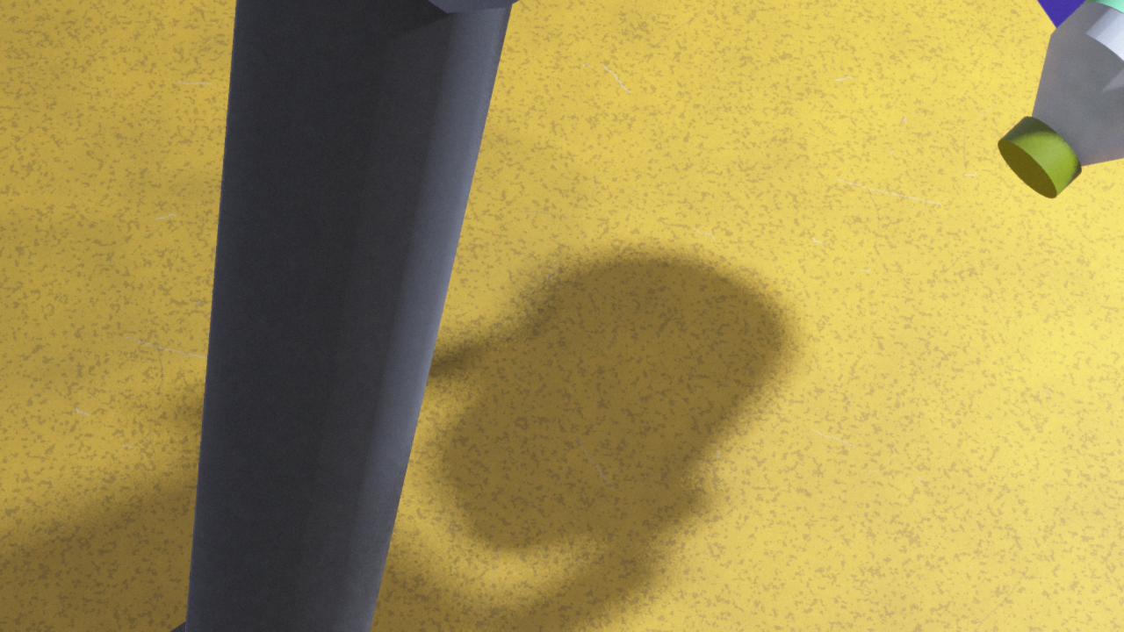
the spot at (212,150) further than 120 centimetres from cam
(yes/no)
=> No.
How far is the spot at (673,623) from where the picture was taken (cm)? Roughly is fine. Don't use digits.
=> Seventy-eight centimetres.
How much is the distance from the spot at (265,274) to the spot at (1051,99) (cm)? Roughly is fine. Don't use digits.
=> Forty-one centimetres.
Compute the depth of the spot at (297,620) in camera coordinates. In cm, please. Roughly is fine. Don't use digits.
=> Forty-six centimetres.
How much farther away does the spot at (1051,99) sit than the spot at (360,4) (cm)? Roughly is fine. Don't use digits.
=> Thirty-eight centimetres.
Could you tell me how far apart the spot at (212,150) and the spot at (261,4) really are (cm)? Roughly is fine. Don't use digits.
=> Fifty-nine centimetres.
Estimate depth: the spot at (261,4). In cm, please. Roughly is fine. Don't use digits.
=> Thirty-two centimetres.
